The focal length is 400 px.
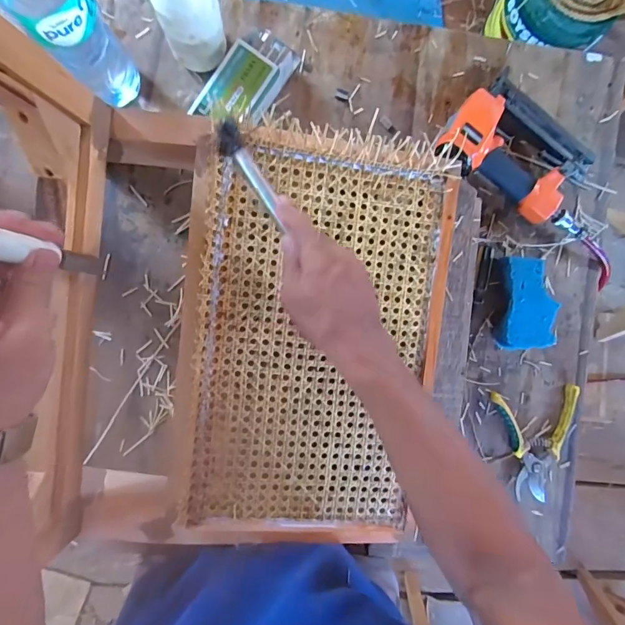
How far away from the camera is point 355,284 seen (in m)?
0.363

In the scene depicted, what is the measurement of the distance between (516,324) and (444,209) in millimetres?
209

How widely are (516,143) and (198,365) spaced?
55.8 cm

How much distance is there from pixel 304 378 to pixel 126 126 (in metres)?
0.346

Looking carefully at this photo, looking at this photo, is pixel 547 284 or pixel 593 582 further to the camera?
pixel 593 582

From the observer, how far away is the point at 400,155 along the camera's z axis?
0.462 metres

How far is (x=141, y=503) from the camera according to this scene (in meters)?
0.469

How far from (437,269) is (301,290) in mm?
212

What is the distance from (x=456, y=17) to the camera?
1300 millimetres

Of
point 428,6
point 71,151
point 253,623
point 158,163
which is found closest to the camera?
point 253,623

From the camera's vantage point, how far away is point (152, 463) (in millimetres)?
581

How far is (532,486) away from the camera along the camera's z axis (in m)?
0.648

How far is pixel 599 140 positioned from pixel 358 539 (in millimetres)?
672

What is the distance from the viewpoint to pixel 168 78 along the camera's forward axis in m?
0.555

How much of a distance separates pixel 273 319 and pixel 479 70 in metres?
0.476

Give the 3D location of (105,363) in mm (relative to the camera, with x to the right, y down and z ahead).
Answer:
(-296, 73, 573)

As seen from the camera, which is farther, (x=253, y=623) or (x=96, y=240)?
(x=96, y=240)

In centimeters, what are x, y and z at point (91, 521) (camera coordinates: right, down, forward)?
(-26.0, 24.5, 47.2)

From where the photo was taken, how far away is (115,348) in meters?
0.573

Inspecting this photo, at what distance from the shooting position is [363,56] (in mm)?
569

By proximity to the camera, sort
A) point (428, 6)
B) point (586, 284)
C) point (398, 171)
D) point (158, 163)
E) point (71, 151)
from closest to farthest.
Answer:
point (71, 151), point (398, 171), point (158, 163), point (586, 284), point (428, 6)

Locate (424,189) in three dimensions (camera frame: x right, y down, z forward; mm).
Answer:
(136, -149, 487)

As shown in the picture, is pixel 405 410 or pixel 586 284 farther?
pixel 586 284
